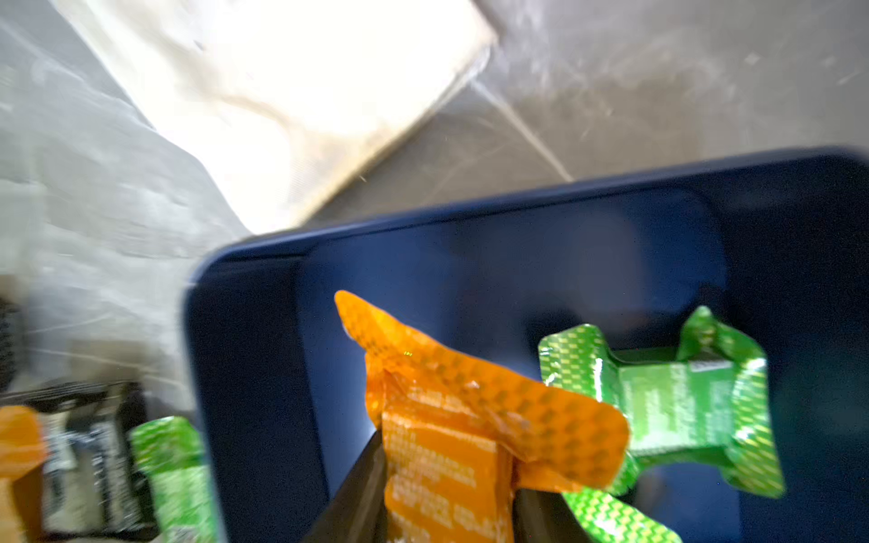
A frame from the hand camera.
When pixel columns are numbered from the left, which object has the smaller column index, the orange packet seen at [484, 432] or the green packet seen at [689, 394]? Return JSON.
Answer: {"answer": "the orange packet"}
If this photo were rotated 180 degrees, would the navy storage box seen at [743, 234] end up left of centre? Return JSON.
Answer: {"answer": "yes"}
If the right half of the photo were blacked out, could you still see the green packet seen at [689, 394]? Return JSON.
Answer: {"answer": "no"}
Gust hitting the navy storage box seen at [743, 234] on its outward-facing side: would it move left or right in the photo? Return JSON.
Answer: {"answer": "left"}
